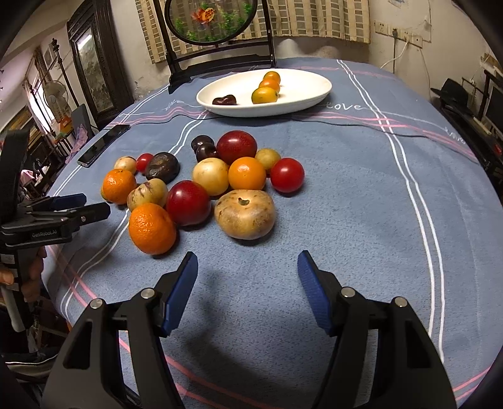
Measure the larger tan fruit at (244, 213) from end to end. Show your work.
Actual span ≈ 4.5 cm
Endpoints: (214, 213), (275, 215)
Span in the image = √((275 − 214)² + (215 − 213)²) = 61 px
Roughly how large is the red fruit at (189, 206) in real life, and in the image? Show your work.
Actual span ≈ 3.9 cm
Endpoints: (175, 183), (199, 223)
Span in the image = √((199 − 175)² + (223 − 183)²) = 47 px
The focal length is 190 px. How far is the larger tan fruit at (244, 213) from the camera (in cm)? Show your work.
Depth = focal length × actual span / span in the image = 190 × 4.5 / 61 = 14.0 cm
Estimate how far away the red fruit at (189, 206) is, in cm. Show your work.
Depth = focal length × actual span / span in the image = 190 × 3.9 / 47 = 15.8 cm
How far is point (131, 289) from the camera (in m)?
0.132
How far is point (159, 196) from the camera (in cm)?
16.9
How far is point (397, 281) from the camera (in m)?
0.102
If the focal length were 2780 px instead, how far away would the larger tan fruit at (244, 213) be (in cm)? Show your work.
Depth = focal length × actual span / span in the image = 2780 × 4.5 / 61 = 205.1 cm
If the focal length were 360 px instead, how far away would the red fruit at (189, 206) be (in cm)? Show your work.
Depth = focal length × actual span / span in the image = 360 × 3.9 / 47 = 29.9 cm
